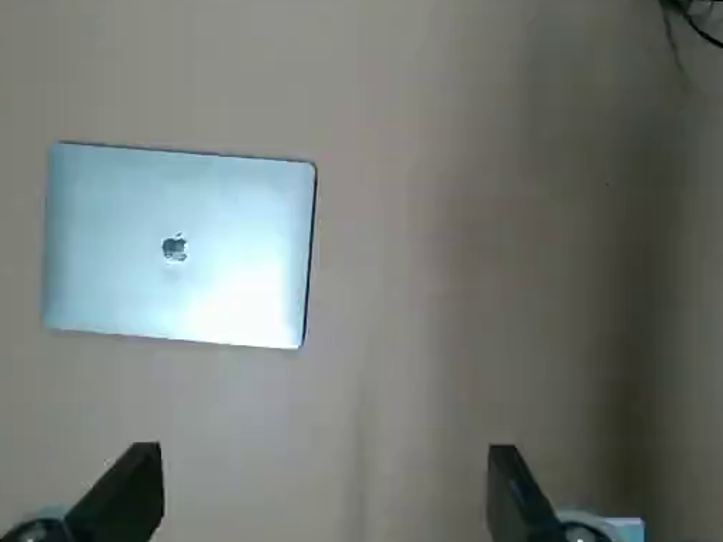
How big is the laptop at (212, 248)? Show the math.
Actual size ≈ 30.2 cm
Edges: (46, 235), (309, 256)
Size in pixels = √((309 − 46)² + (256 − 235)²) = 264 px
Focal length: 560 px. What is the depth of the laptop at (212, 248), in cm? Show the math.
Depth = focal length × actual size ÷ size in pixels = 560 × 30.2 ÷ 264 = 64.1 cm
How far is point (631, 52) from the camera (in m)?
0.61
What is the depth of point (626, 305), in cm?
63.1
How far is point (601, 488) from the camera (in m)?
0.64
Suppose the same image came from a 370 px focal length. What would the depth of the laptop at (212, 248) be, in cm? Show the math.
Depth = focal length × actual size ÷ size in pixels = 370 × 30.2 ÷ 264 = 42.3 cm
